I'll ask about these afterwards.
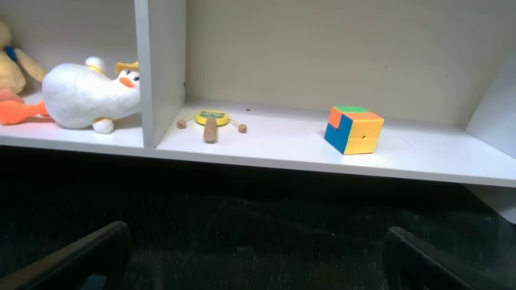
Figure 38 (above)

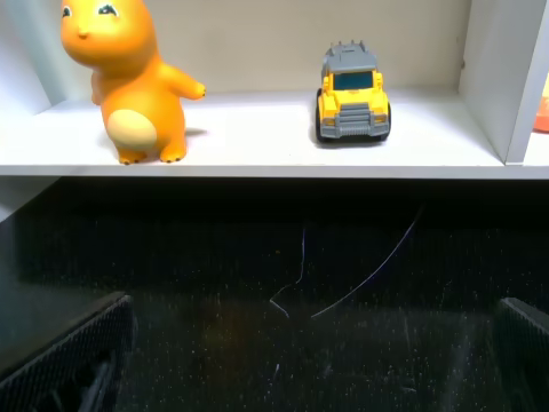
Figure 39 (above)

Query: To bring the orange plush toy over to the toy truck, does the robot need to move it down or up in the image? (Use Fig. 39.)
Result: down
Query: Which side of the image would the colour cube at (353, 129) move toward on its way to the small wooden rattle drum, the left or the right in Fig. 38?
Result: left
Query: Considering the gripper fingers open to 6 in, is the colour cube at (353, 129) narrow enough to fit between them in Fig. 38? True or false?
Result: true
